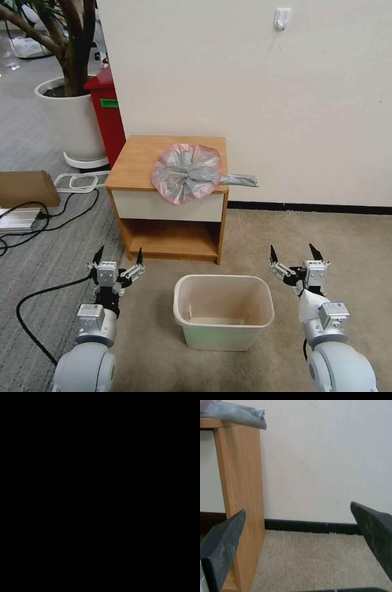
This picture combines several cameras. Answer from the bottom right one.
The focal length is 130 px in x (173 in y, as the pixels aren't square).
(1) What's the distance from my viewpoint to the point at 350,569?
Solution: 607 millimeters
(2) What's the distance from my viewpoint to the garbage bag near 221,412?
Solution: 269 millimeters
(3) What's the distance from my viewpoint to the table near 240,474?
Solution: 377 millimeters
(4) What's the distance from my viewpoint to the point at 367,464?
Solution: 686 millimeters
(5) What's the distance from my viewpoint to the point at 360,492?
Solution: 737 millimeters
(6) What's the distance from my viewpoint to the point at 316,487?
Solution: 717 millimeters
